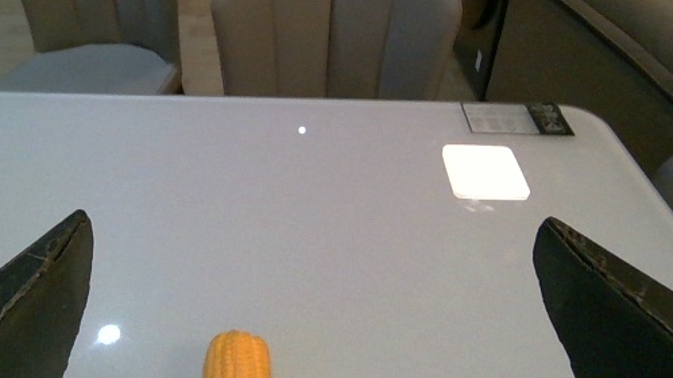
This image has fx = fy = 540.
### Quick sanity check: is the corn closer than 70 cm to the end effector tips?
Yep

